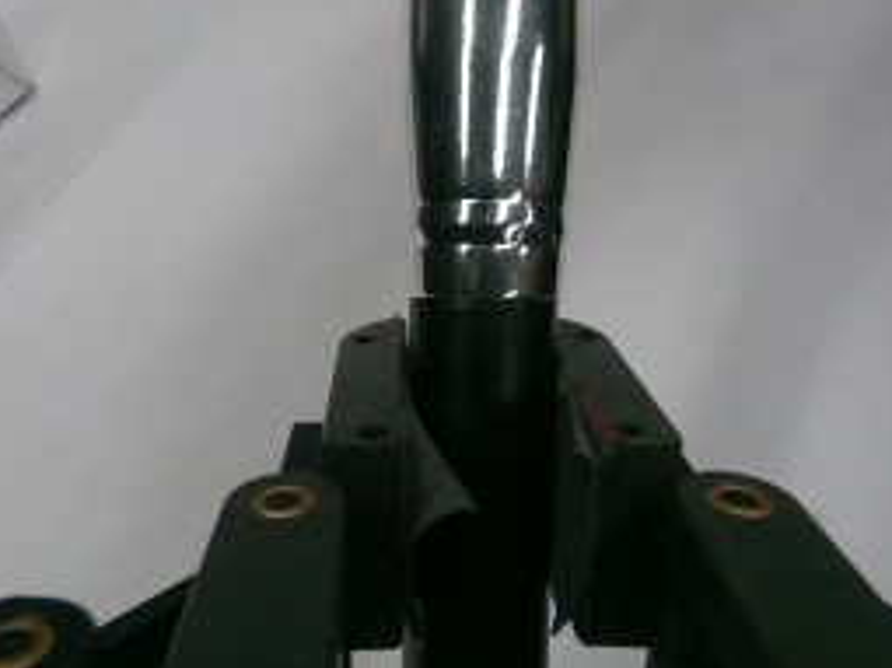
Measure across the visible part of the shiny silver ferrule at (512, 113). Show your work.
Actual size ~ 1.8 cm
Edge pixels: (414, 113), (568, 113)
Apparent size = 568 - 414 = 154 px
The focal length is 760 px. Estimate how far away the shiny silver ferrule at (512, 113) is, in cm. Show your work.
Distance from the camera = focal length * actual size / apparent size = 760 * 1.8 / 154 = 8.9 cm
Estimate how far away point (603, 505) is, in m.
0.075
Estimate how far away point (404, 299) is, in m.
0.211
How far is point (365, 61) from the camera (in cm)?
25.5
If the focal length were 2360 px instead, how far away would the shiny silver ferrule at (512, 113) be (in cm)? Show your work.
Distance from the camera = focal length * actual size / apparent size = 2360 * 1.8 / 154 = 27.6 cm
